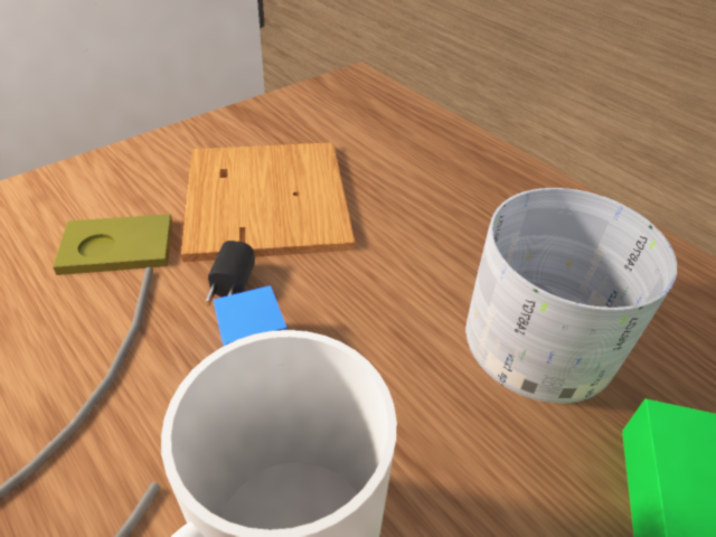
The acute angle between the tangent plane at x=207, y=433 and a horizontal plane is 90 degrees.
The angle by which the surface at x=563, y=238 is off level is 89 degrees.
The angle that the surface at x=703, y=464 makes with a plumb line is 90 degrees.
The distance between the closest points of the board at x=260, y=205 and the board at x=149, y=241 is 1.0 cm.
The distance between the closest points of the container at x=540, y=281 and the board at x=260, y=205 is 9.6 cm.
